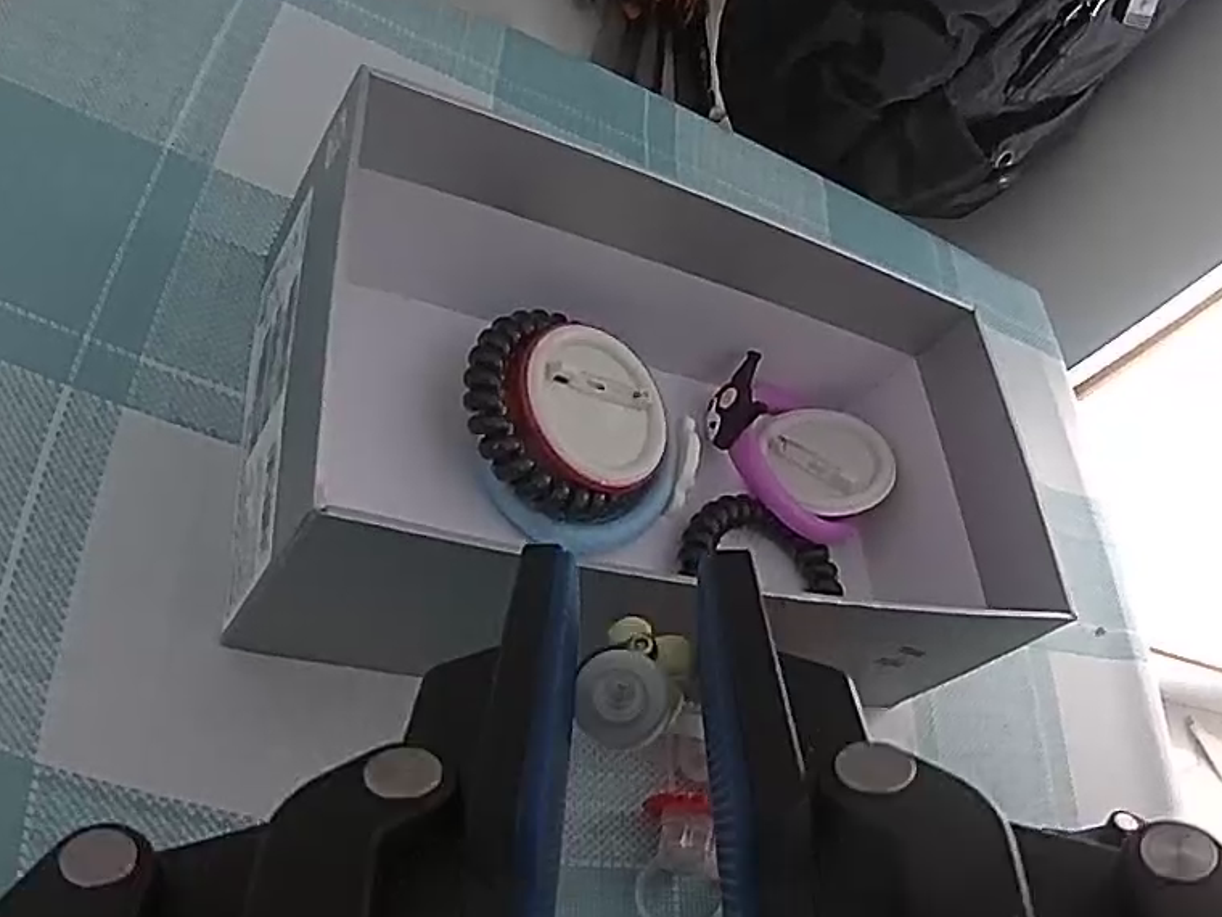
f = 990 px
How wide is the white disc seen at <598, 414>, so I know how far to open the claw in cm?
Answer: 4.2 centimetres
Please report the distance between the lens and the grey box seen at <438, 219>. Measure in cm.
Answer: 22.0 centimetres
